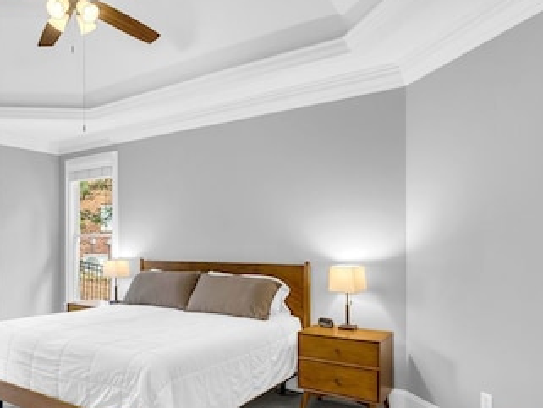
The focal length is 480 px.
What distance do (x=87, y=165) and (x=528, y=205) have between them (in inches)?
186

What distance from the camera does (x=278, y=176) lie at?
15.1 ft

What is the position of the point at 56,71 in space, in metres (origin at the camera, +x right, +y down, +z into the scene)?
(-2.11, -1.29, 4.47)

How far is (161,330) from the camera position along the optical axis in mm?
3244

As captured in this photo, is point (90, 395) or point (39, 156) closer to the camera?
point (90, 395)

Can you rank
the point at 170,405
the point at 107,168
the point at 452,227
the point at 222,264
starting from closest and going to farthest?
the point at 170,405 → the point at 452,227 → the point at 222,264 → the point at 107,168

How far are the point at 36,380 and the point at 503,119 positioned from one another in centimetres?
324

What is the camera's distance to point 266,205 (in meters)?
4.64

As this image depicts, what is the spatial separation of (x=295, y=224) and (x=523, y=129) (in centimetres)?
192

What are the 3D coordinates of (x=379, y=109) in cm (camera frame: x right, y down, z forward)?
(80, -74, 417)

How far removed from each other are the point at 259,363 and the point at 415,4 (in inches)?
96.8

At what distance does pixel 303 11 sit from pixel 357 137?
1137 millimetres

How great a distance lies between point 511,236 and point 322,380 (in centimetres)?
156

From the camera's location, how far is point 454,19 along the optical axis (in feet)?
10.9

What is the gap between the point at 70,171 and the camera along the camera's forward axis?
601cm

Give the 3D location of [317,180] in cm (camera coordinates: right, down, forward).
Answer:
(35, -19, 440)

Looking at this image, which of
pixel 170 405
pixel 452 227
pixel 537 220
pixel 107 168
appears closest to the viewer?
pixel 170 405

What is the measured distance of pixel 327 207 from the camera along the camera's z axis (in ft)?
14.2

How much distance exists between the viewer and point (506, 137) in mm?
3183

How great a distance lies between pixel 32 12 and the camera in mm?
3813

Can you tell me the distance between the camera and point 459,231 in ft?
11.5

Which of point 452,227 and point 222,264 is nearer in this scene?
point 452,227

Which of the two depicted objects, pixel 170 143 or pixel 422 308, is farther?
pixel 170 143
